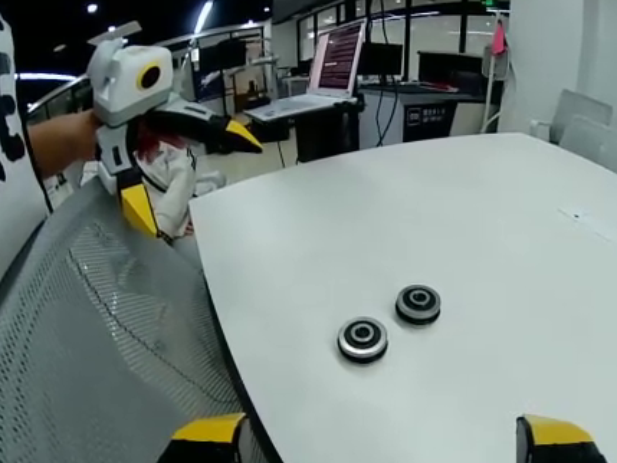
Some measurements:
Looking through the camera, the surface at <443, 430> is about 16.8 cm away.
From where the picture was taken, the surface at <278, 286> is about 33.6 cm away.
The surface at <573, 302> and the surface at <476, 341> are 14.7 cm apart.
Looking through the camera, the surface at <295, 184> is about 58.1 cm away.
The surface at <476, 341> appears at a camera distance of 23.0 cm.
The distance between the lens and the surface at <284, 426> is 19.6 cm.
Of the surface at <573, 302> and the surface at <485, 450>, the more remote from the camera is the surface at <573, 302>.
